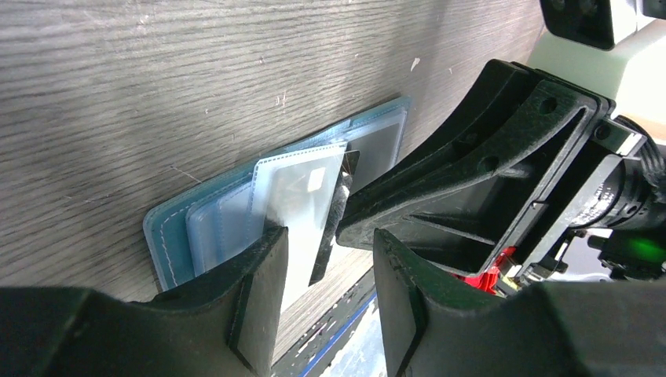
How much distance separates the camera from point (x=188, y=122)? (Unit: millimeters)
96mm from the camera.

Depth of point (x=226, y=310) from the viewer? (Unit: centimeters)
I'd say 6.8cm.

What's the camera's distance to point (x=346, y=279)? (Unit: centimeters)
Depth: 27.7cm.

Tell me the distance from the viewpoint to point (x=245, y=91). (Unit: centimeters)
10.7cm from the camera.

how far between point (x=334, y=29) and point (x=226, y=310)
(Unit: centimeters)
That's roughly 10.5cm.

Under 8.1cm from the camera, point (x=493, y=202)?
no

